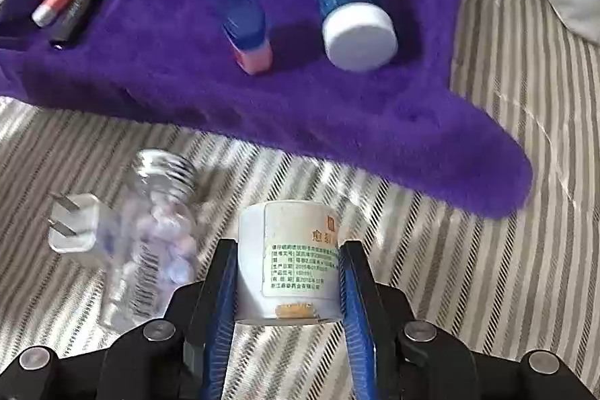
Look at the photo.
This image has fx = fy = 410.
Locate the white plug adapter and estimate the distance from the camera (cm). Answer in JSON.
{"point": [72, 223], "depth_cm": 17}
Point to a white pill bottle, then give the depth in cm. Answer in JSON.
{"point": [289, 261], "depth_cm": 10}
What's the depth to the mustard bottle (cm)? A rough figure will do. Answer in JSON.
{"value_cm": null}
